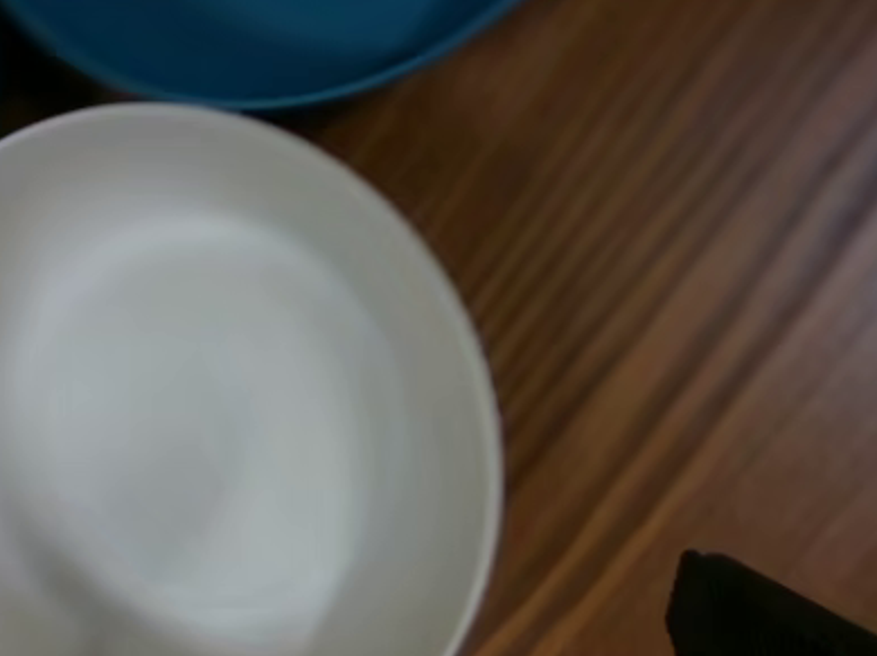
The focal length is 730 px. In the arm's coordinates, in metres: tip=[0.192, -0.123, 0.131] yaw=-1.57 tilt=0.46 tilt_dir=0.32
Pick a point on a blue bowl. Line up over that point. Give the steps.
Blue bowl: pixel (226, 10)
Where the gripper would land: (404, 430)
Gap right in the picture ≈ -0.063 m
Gap up in the picture ≈ 0.138 m
Picture right, in the arm's axes = (cos(yaw), sin(yaw)) = (cos(-1.57), sin(-1.57)) = (0.001, -1.000)
Picture up, in the arm's axes = (-sin(yaw), cos(yaw)) = (1.000, 0.001)
Move = gap right * picture right + gap up * picture up = -0.063 * (0.001, -1.000) + 0.138 * (1.000, 0.001) = (0.138, 0.063) m
New position = tip + move = (0.192, -0.123) + (0.138, 0.063) = (0.330, -0.060) m
Length of the move = sqrt(0.138^2 + 0.063^2) = 0.152 m
Already lined up (within 0.02 m)? 0.152 >= 0.02, so no
